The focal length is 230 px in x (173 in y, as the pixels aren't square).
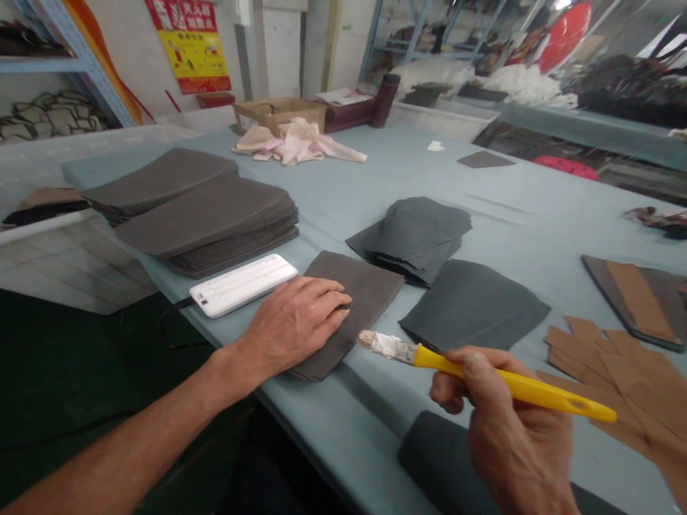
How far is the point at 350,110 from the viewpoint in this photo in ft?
3.007

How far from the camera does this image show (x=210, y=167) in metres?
0.367

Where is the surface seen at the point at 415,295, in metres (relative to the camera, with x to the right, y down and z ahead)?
(0.115, 0.083, 0.388)

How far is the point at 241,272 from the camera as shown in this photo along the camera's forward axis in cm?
32.2

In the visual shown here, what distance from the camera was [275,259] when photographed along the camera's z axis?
1.161ft

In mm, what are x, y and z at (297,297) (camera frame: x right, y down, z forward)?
(-49, 57, 237)

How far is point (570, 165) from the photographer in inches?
65.58

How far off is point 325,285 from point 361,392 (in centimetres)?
17.2

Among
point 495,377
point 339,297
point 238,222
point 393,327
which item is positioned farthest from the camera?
point 393,327

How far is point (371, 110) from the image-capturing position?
0.959 meters

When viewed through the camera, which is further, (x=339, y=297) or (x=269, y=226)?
(x=269, y=226)

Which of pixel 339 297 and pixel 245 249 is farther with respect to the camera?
pixel 245 249

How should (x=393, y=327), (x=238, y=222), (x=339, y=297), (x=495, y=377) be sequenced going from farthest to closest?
(x=393, y=327), (x=238, y=222), (x=339, y=297), (x=495, y=377)

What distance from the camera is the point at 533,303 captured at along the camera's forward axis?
1.343ft

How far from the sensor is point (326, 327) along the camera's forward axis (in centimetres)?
24.6

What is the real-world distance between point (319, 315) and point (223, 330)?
0.158 m

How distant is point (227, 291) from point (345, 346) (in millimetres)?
180

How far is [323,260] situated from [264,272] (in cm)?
9.2

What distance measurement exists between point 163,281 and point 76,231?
1.989 feet

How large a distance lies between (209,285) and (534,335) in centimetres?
48.5

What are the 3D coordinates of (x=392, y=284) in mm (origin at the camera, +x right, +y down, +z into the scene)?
(68, 52, 336)

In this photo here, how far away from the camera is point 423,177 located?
709 millimetres

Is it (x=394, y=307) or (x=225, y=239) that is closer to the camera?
(x=225, y=239)
